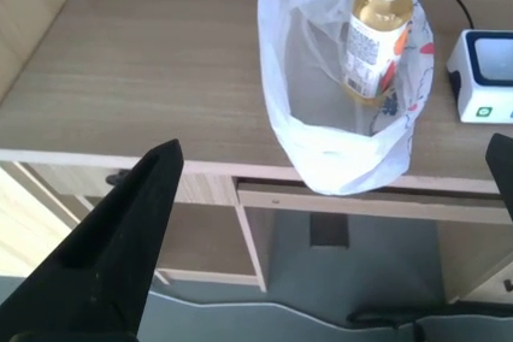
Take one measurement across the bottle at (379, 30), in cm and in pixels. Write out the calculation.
Real size: about 6.6 cm
Endpoints: (349, 25), (406, 36)
Size in pixels = sqrt((406 - 349)^2 + (36 - 25)^2) = 58 px
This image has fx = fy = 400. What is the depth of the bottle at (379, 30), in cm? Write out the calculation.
Distance = focal length * real size / size in pixels = 400 * 6.6 / 58 = 45.5 cm
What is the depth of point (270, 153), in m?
0.500
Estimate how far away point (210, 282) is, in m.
1.135
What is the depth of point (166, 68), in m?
0.582
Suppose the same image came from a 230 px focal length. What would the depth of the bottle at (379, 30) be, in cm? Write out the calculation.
Distance = focal length * real size / size in pixels = 230 * 6.6 / 58 = 26.2 cm
